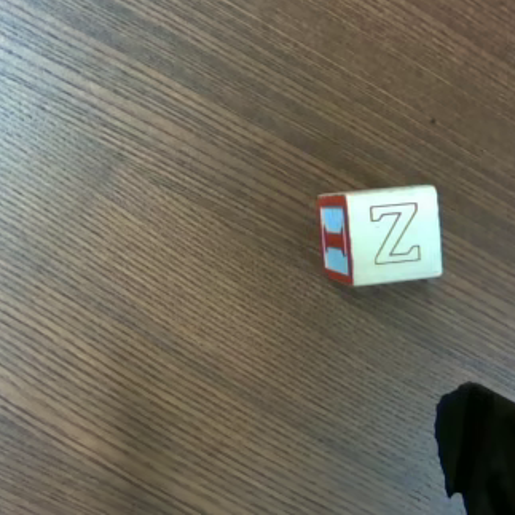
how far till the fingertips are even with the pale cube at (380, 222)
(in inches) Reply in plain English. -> Roughly 3.0 in.
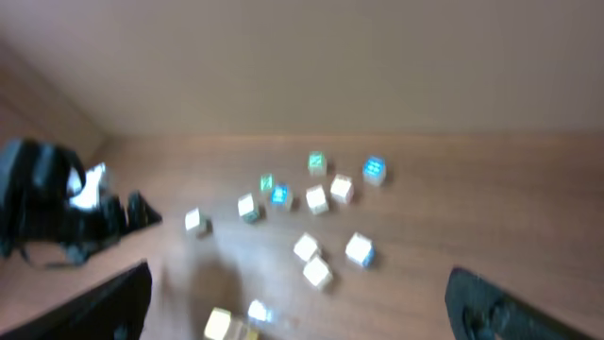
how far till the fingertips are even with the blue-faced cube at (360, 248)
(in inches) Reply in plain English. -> Roughly 11.8 in.
